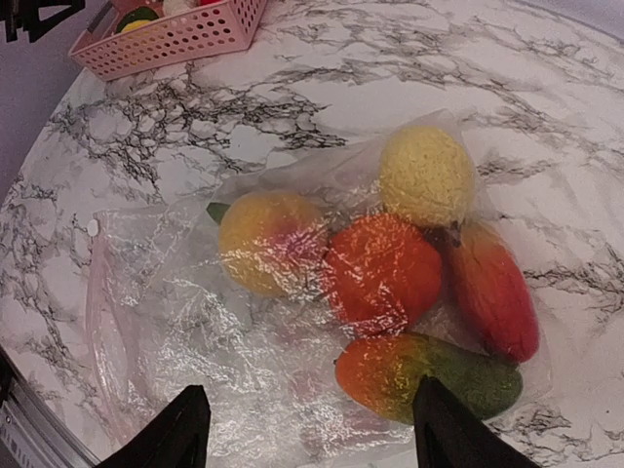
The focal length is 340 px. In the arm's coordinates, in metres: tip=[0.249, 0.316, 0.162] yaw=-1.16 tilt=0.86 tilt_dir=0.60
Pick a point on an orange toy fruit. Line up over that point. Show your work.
Orange toy fruit: pixel (382, 267)
Where the gripper would land: (346, 378)
Gap right in the picture ~ 0.025 m
Gap up in the picture ~ 0.065 m
Picture right, in the arm's axes = (cos(yaw), sin(yaw)) = (cos(-1.16), sin(-1.16)) = (0.399, -0.917)
Picture up, in the arm's axes = (-sin(yaw), cos(yaw)) = (0.917, 0.399)
Move = gap right * picture right + gap up * picture up = 0.025 * (0.399, -0.917) + 0.065 * (0.917, 0.399) = (0.070, 0.003) m
Target = tip + move = (0.249, 0.316) + (0.070, 0.003) = (0.319, 0.319) m
Length of the move = sqrt(0.070**2 + 0.003**2) = 0.070 m
Lined up before moving (within 0.02 m)? 0.070 >= 0.02, so no
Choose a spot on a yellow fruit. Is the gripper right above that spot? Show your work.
Yellow fruit: pixel (271, 233)
Where the gripper would land: (346, 378)
Gap right in the picture ~ -0.040 m
Gap up in the picture ~ 0.087 m
Picture right, in the arm's axes = (cos(yaw), sin(yaw)) = (cos(-1.16), sin(-1.16)) = (0.399, -0.917)
Picture up, in the arm's axes = (-sin(yaw), cos(yaw)) = (0.917, 0.399)
Move = gap right * picture right + gap up * picture up = -0.040 * (0.399, -0.917) + 0.087 * (0.917, 0.399) = (0.064, 0.071) m
Target = tip + move = (0.249, 0.316) + (0.064, 0.071) = (0.313, 0.387) m
Length of the move = sqrt(0.064**2 + 0.071**2) = 0.096 m
Lined up (within 0.02 m)? 0.096 >= 0.02, so no
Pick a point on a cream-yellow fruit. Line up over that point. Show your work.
Cream-yellow fruit: pixel (427, 171)
Where the gripper would land: (346, 378)
Gap right in the picture ~ 0.058 m
Gap up in the picture ~ 0.119 m
Picture right, in the arm's axes = (cos(yaw), sin(yaw)) = (cos(-1.16), sin(-1.16)) = (0.399, -0.917)
Picture up, in the arm's axes = (-sin(yaw), cos(yaw)) = (0.917, 0.399)
Move = gap right * picture right + gap up * picture up = 0.058 * (0.399, -0.917) + 0.119 * (0.917, 0.399) = (0.132, -0.006) m
Target = tip + move = (0.249, 0.316) + (0.132, -0.006) = (0.381, 0.310) m
Length of the move = sqrt(0.132**2 + (-0.006)**2) = 0.132 m
Lined up before moving (within 0.02 m)? 0.132 >= 0.02, so no
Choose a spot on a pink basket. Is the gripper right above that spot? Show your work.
Pink basket: pixel (217, 28)
Where the gripper would land: (346, 378)
Gap right in the picture ~ -0.128 m
Gap up in the picture ~ 0.363 m
Picture right, in the arm's axes = (cos(yaw), sin(yaw)) = (cos(-1.16), sin(-1.16)) = (0.399, -0.917)
Picture up, in the arm's axes = (-sin(yaw), cos(yaw)) = (0.917, 0.399)
Move = gap right * picture right + gap up * picture up = -0.128 * (0.399, -0.917) + 0.363 * (0.917, 0.399) = (0.282, 0.262) m
Target = tip + move = (0.249, 0.316) + (0.282, 0.262) = (0.531, 0.578) m
Length of the move = sqrt(0.282**2 + 0.262**2) = 0.385 m
Lined up (within 0.02 m)? 0.385 >= 0.02, so no
